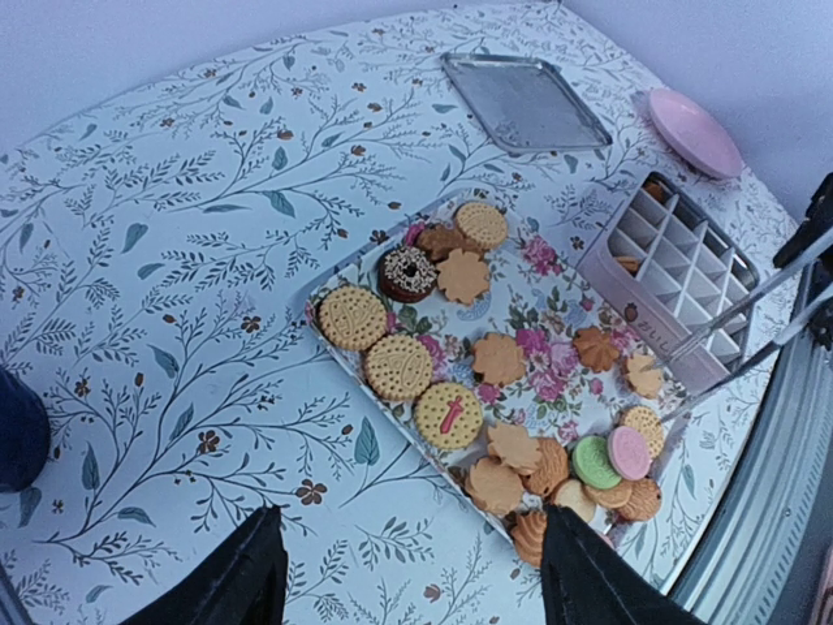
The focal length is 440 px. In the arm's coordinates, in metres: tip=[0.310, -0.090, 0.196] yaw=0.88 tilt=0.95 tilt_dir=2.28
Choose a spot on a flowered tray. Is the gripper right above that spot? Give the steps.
Flowered tray: at (536, 302)
Where the gripper would land: (347, 522)
Error right in the image ≈ 0.152 m
Error up in the image ≈ 0.176 m
Image right, in the arm's axes = (cos(yaw), sin(yaw)) = (cos(0.88), sin(0.88)) = (0.637, 0.771)
Image up, in the arm's axes = (-sin(yaw), cos(yaw)) = (-0.771, 0.637)
Move = error right × image right + error up × image up = 0.152 × (0.637, 0.771) + 0.176 × (-0.771, 0.637) = (-0.039, 0.229) m
Goal = tip + move = (0.310, -0.090) + (-0.039, 0.229) = (0.271, 0.139) m
Distance to move = √((-0.039)² + 0.229²) = 0.232 m
Lined up (within 0.02 m)? 0.232 ≥ 0.02, so no
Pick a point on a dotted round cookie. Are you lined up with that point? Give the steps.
Dotted round cookie: at (352, 315)
Where the gripper would land: (347, 522)
Error right in the image ≈ -0.004 m
Error up in the image ≈ 0.142 m
Image right, in the arm's axes = (cos(yaw), sin(yaw)) = (cos(0.88), sin(0.88)) = (0.637, 0.771)
Image up, in the arm's axes = (-sin(yaw), cos(yaw)) = (-0.771, 0.637)
Move = error right × image right + error up × image up = -0.004 × (0.637, 0.771) + 0.142 × (-0.771, 0.637) = (-0.112, 0.087) m
Goal = tip + move = (0.310, -0.090) + (-0.112, 0.087) = (0.198, -0.003) m
Distance to move = √((-0.112)² + 0.087²) = 0.142 m
Lined up (within 0.02 m)? 0.142 ≥ 0.02, so no
